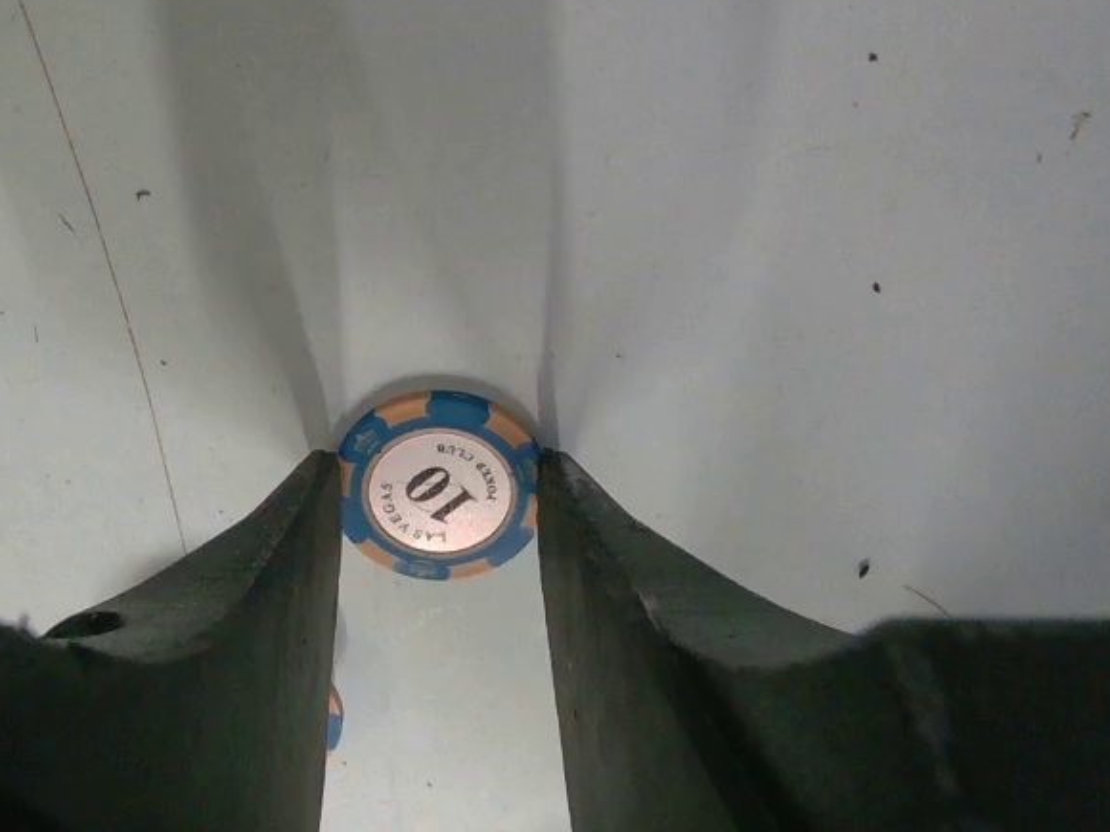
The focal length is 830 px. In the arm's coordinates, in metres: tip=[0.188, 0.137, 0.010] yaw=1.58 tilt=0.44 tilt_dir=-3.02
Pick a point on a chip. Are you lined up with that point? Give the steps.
Chip: pixel (441, 454)
Where the gripper would land: (442, 470)
Gap right in the image ≈ 0.000 m
Gap up in the image ≈ 0.003 m
Image right, in the arm's axes = (cos(yaw), sin(yaw)) = (cos(1.58), sin(1.58)) = (-0.009, 1.000)
Image up, in the arm's axes = (-sin(yaw), cos(yaw)) = (-1.000, -0.009)
Move = gap right × image right + gap up × image up = 0.000 × (-0.009, 1.000) + 0.003 × (-1.000, -0.009) = (-0.003, 0.000) m
Target = tip + move = (0.188, 0.137) + (-0.003, 0.000) = (0.185, 0.137) m
Distance to move = √((-0.003)² + 0.000²) = 0.003 m
Lined up (within 0.02 m)? 0.003 < 0.02, so yes
